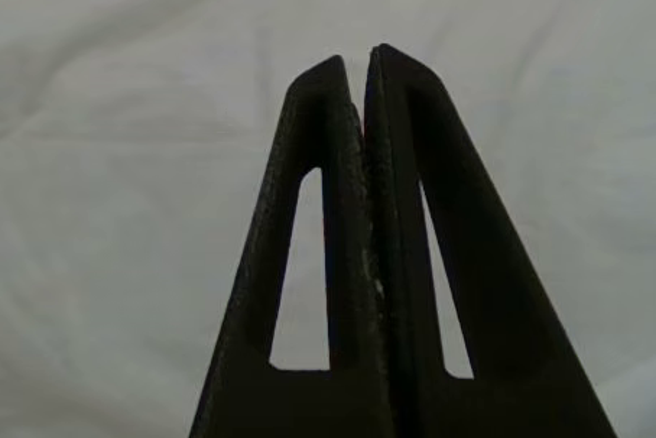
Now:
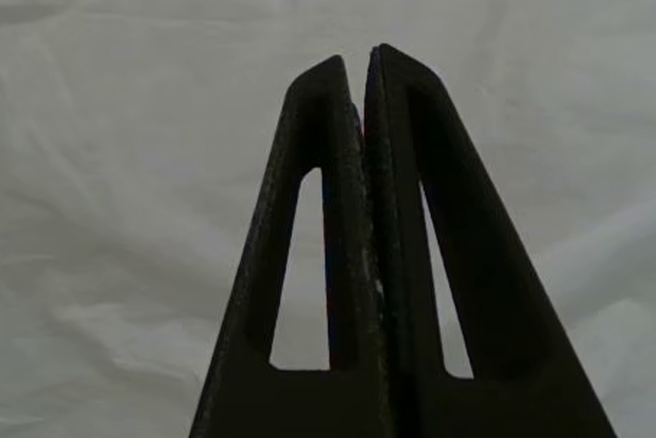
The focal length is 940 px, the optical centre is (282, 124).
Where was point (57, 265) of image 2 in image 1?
[19, 421]
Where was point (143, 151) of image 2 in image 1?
[106, 295]
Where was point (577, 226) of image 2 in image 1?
[616, 366]
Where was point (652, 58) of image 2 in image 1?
out of view
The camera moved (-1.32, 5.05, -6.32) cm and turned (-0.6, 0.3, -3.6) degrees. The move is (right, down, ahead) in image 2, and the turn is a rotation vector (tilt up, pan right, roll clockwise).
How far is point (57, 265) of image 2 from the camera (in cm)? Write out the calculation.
Match in image 1: (19, 421)
Lens distortion: small
With the camera's turn undone = (19, 421) rotated by (0.6, -0.3, 3.6) degrees = (-3, 393)
Parallax in y = 393 − 265 = 128 px
Pixels from centre = 393 − 124 = 269 px
Depth = (focal length × move down − pixels from centre × move ahead) / parallax = (940 × 5.05 − 269 × (-6.32)) / 128 = (4747 − (-1700.08)) / 128 = 6447.08 / 128 = 50.4 cm
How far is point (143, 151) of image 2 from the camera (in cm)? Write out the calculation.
Match in image 1: (106, 295)
Lens distortion: small
With the camera's turn undone = (106, 295) rotated by (0.6, -0.3, 3.6) degrees = (91, 274)
Parallax in y = 274 − 151 = 123 px
Pixels from centre = 274 − 124 = 150 px
Depth = (focal length × move down − pixels from centre × move ahead) / parallax = (940 × 5.05 − 150 × (-6.32)) / 123 = (4747 − (-948)) / 123 = 5695 / 123 = 46.3 cm
